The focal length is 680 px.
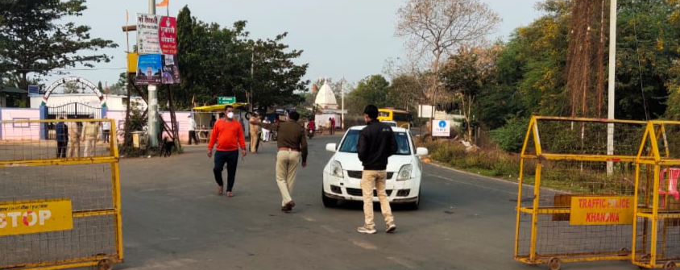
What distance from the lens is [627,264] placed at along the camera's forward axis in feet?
24.5

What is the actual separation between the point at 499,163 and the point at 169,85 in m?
13.1

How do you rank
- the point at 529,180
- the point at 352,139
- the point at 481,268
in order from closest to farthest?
the point at 481,268 → the point at 352,139 → the point at 529,180

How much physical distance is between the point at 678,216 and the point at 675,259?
529 millimetres

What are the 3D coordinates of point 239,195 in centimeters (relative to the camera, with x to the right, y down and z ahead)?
(-193, 118, 1338)

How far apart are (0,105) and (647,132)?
54.9 m

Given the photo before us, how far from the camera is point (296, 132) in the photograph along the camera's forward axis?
11413 millimetres

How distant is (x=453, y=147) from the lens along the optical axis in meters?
26.6

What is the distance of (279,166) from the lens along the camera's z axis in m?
11.2

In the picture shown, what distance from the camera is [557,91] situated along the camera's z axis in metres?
35.8

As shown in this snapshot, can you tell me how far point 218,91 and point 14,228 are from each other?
45525 mm

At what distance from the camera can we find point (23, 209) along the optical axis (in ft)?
21.8

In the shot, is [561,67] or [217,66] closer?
[561,67]

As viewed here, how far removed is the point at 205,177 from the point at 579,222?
11.5m

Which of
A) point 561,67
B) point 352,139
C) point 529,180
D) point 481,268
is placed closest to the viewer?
point 481,268

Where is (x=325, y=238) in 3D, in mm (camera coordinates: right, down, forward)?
(-179, 1345, 8892)

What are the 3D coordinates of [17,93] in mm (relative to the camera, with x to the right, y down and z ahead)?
(-25527, -3240, 56305)

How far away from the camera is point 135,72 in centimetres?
2564

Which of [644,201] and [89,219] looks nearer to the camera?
[644,201]

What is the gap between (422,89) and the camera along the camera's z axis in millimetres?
51179

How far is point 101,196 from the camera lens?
41.8ft

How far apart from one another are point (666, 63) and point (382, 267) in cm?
2993

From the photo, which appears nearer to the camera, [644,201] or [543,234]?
[644,201]
